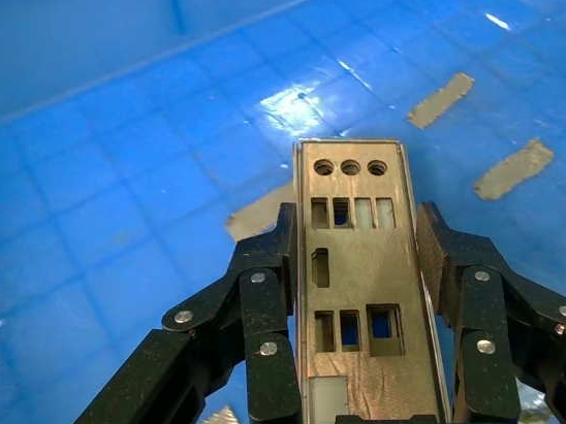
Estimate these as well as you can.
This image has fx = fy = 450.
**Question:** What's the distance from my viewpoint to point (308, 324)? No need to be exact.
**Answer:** 15 cm

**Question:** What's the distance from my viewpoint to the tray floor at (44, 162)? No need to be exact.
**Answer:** 21 cm

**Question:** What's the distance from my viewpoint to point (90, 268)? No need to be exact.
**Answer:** 18 cm

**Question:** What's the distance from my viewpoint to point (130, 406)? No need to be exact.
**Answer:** 8 cm

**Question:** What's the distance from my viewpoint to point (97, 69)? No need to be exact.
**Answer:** 23 cm

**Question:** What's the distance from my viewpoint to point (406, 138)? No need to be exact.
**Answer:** 20 cm

